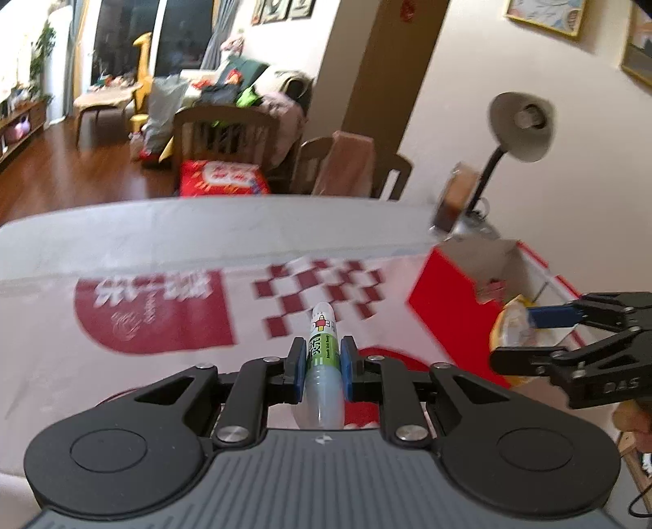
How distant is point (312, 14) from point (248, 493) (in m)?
2.568

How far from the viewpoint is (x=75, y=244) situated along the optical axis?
364mm

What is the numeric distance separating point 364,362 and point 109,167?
2.719 m

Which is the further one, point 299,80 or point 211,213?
point 299,80

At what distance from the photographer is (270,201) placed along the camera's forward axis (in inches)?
23.30

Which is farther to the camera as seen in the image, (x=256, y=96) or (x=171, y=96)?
(x=171, y=96)

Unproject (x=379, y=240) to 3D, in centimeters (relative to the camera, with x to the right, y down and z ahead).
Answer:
(11.1, -6.1, 57.9)

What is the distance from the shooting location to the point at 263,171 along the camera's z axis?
129.0 cm

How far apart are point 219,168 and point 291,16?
2.004m

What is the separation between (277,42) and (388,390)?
3.185 metres

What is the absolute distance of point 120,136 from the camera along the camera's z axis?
2.447 m

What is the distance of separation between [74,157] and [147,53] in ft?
6.994

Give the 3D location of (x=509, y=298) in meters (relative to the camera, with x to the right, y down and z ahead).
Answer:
(0.382, 0.054, 0.539)

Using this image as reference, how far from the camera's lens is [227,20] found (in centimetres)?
305.1

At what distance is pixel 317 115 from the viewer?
76.16 inches

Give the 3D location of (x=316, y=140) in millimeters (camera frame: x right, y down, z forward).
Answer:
(-19, -433, 937)

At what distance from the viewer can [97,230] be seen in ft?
1.315

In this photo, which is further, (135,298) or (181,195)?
(181,195)

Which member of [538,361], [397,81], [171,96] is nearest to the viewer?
[538,361]

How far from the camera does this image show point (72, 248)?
35.6 cm

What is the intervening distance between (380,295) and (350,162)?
0.697 metres

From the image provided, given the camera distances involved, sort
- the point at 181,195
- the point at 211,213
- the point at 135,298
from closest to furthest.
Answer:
the point at 135,298 → the point at 211,213 → the point at 181,195

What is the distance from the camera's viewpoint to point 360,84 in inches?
73.88
